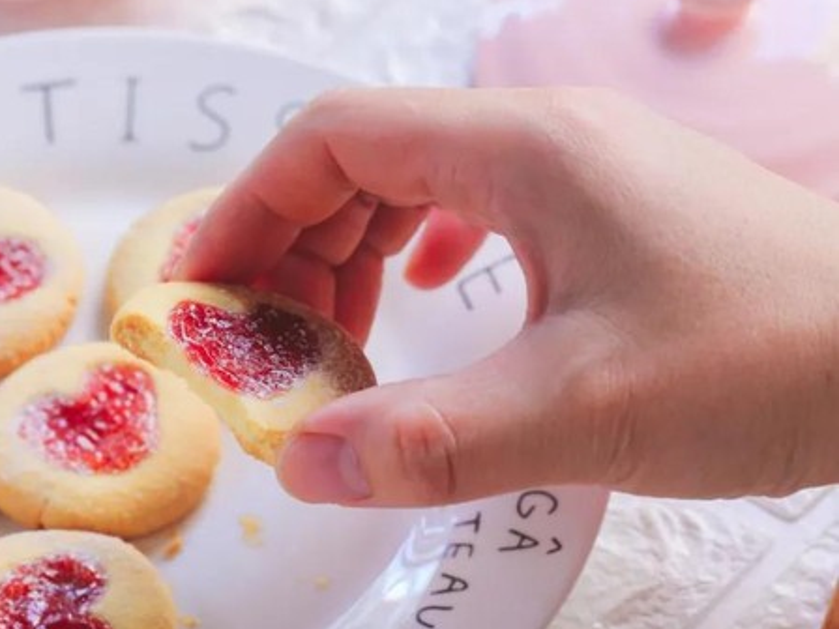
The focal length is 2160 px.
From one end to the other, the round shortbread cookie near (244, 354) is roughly 4 centimeters.
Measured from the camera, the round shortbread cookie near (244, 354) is 37 centimeters away.
